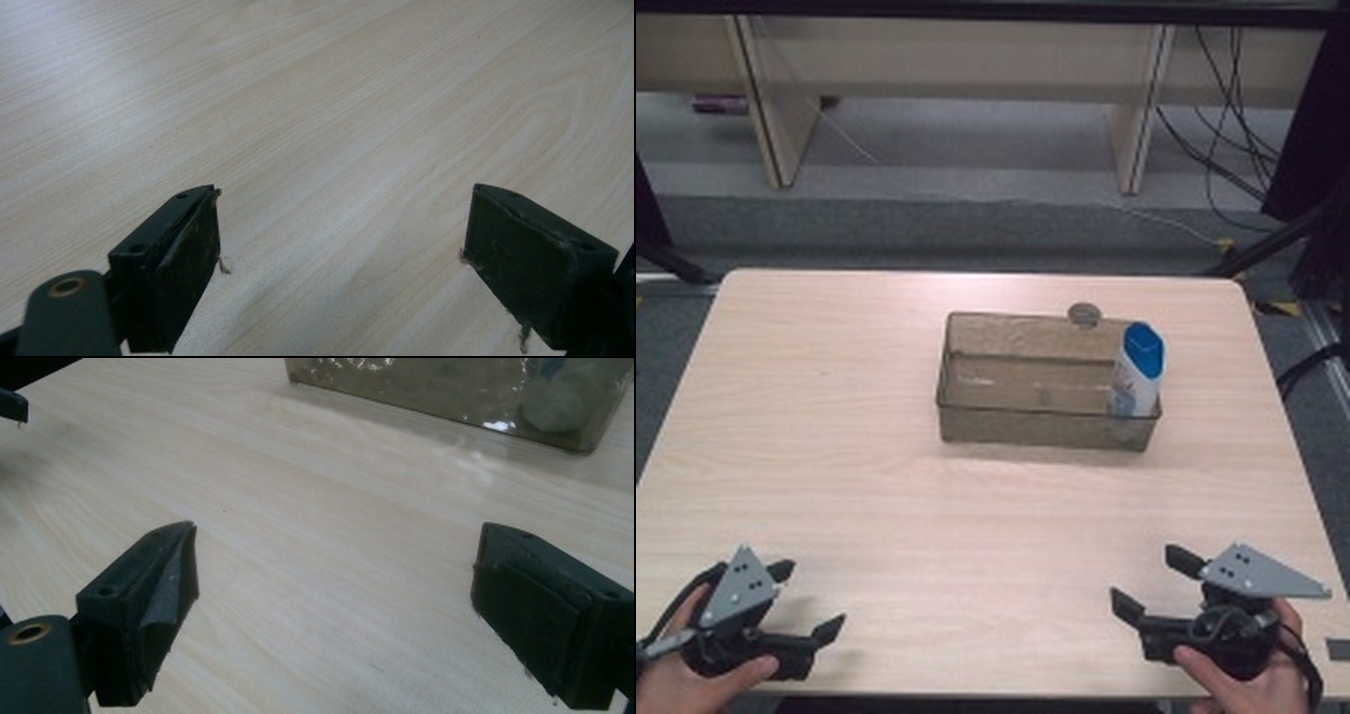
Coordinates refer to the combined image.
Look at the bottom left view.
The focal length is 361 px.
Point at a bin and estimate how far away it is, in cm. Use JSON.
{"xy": [465, 373], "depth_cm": 23.3}
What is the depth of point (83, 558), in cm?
23.6
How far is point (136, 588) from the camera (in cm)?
6.7
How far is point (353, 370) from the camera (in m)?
0.29
